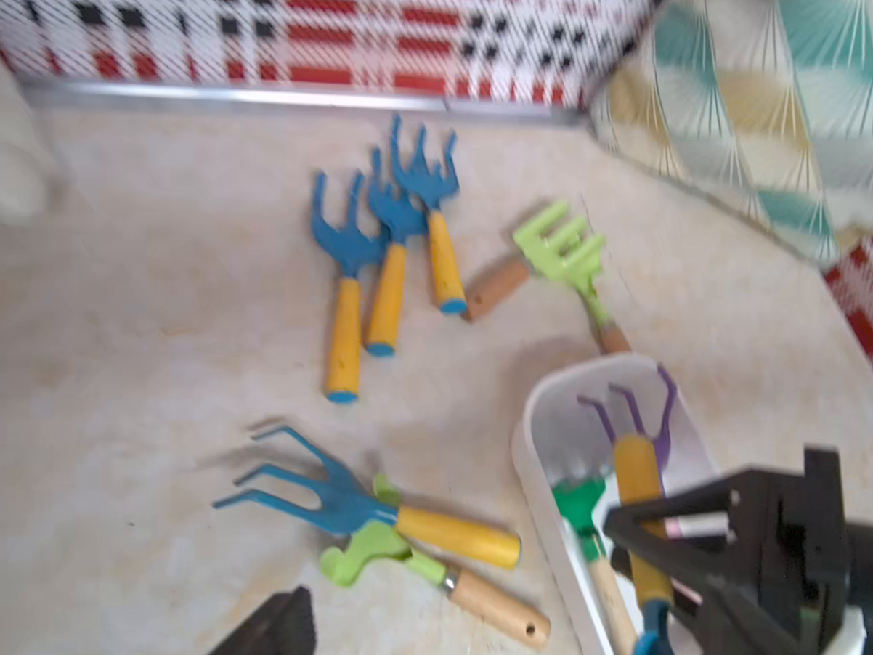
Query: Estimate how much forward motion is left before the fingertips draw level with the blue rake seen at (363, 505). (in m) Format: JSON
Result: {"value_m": 0.201}
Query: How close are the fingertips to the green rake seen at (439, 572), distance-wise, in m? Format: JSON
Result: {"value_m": 0.297}
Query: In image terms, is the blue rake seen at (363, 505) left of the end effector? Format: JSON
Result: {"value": true}
